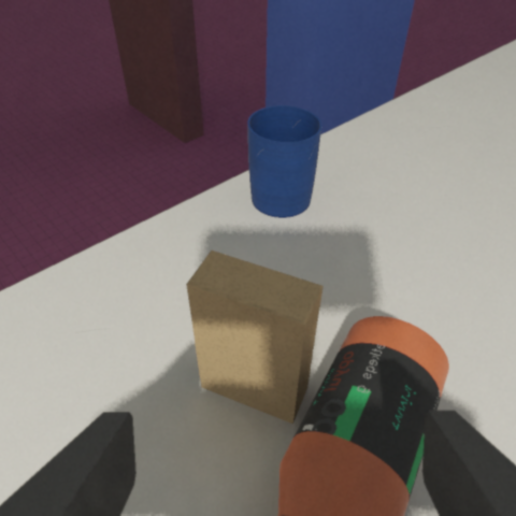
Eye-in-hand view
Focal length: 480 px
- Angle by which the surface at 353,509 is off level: 32 deg
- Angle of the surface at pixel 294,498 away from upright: 39 deg
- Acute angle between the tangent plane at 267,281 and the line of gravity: 90 deg
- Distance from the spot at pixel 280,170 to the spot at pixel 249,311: 131 mm
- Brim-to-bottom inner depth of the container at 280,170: 51 mm
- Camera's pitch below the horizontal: 45 deg
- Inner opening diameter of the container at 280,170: 41 mm
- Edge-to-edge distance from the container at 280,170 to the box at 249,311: 104 mm
